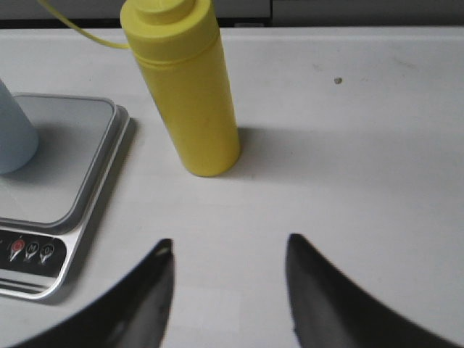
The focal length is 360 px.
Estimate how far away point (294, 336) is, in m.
0.269
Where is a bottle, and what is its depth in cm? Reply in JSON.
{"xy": [172, 35], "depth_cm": 21.5}
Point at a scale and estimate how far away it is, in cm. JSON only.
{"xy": [48, 197], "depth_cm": 32.3}
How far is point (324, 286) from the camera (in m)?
0.082
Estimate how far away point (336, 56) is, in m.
0.425
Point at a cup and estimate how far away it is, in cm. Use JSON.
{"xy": [18, 134], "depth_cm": 31.9}
